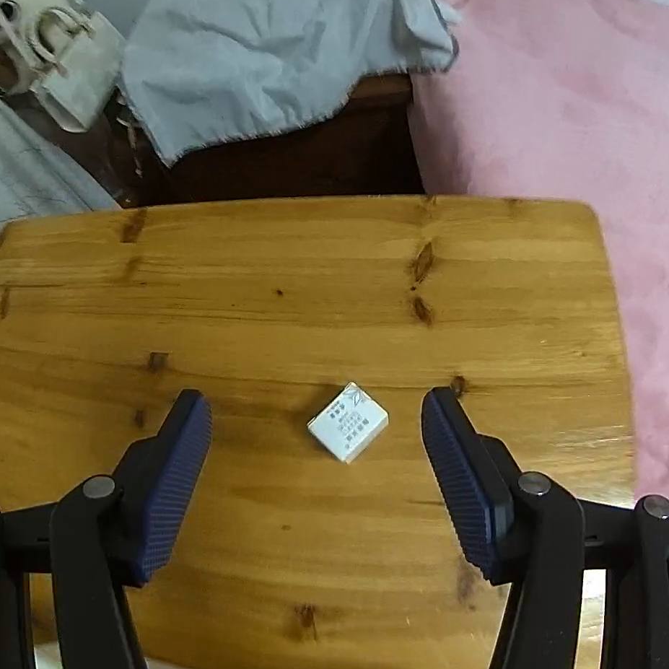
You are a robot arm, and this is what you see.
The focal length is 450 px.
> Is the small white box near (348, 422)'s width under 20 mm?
no
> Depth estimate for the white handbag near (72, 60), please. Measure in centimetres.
62.1 cm
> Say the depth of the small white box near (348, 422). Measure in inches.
10.2 in
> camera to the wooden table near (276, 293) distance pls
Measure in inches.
13.9 in
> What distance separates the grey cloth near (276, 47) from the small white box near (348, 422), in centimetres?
61.4 cm
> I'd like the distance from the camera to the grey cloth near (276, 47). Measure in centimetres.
65.0 cm
